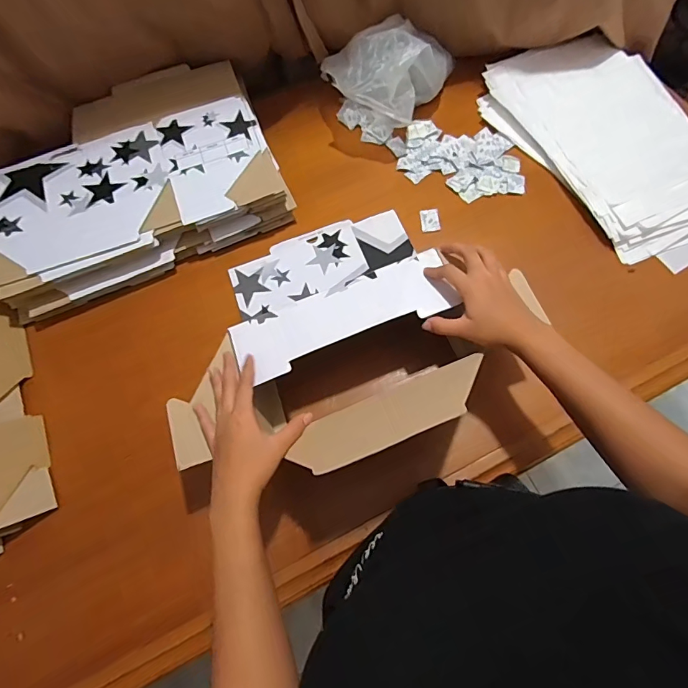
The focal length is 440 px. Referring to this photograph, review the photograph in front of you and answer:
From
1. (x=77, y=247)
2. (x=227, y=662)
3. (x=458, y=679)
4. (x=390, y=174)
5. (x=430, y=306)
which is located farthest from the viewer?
(x=390, y=174)

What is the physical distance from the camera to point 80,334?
670 millimetres

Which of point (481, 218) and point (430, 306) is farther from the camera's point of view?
point (481, 218)

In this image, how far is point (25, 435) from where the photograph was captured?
625mm

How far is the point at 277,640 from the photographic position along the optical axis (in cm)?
39.6

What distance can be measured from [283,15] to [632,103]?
2.083ft

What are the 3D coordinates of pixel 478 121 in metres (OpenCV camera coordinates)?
(0.242, -0.402, 0.743)

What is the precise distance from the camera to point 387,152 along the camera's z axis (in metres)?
0.741

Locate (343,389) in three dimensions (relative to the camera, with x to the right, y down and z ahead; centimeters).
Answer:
(0.0, 6.0, 62.2)

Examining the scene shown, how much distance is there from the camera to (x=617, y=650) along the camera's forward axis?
0.388 m

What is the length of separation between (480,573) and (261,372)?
305 millimetres

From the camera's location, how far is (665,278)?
626 mm

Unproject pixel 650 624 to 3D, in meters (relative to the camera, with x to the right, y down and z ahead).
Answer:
(0.262, 0.237, 0.383)

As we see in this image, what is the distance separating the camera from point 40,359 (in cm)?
67.1

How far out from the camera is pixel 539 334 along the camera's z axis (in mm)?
437

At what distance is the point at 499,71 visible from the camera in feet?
2.408

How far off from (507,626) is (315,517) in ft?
0.796

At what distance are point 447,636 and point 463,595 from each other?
36 mm

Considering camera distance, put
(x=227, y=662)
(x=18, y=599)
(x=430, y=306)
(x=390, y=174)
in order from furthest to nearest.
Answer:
(x=390, y=174) → (x=18, y=599) → (x=430, y=306) → (x=227, y=662)

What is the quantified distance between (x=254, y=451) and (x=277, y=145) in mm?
581

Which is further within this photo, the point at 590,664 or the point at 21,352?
the point at 21,352

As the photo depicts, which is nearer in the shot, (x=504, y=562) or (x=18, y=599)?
(x=504, y=562)

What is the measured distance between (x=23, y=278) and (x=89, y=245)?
0.318 feet
